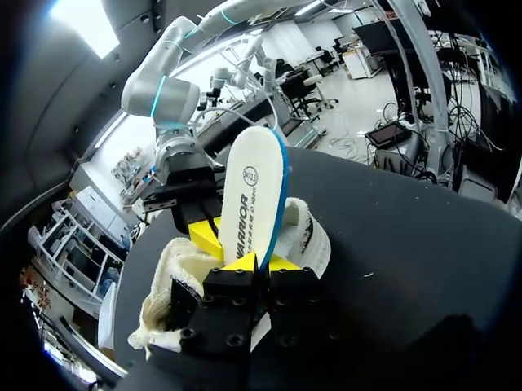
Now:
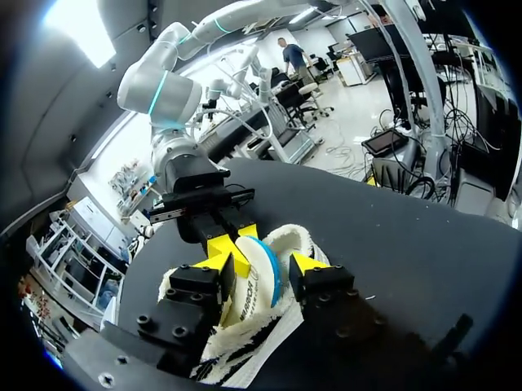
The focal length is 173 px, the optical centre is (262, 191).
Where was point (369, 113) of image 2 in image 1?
[374, 107]
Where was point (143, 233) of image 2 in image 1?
[144, 220]
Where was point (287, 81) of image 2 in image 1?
[292, 72]
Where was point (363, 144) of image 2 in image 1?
[366, 135]
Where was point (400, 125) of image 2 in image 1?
[403, 118]
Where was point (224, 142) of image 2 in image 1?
[227, 131]
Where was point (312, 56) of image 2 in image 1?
[318, 48]
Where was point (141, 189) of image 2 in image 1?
[144, 177]
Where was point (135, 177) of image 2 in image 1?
[138, 166]
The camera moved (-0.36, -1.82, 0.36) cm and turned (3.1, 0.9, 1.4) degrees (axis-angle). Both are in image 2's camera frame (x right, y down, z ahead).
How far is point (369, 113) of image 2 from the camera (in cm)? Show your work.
Same point in image 1: (374, 107)
Lens distortion: too large to triangulate
Depth by eye ≈ 178.7 cm
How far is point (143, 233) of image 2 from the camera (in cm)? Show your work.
Same point in image 1: (144, 220)
Lens distortion: too large to triangulate
Depth by eye ≈ 113.2 cm
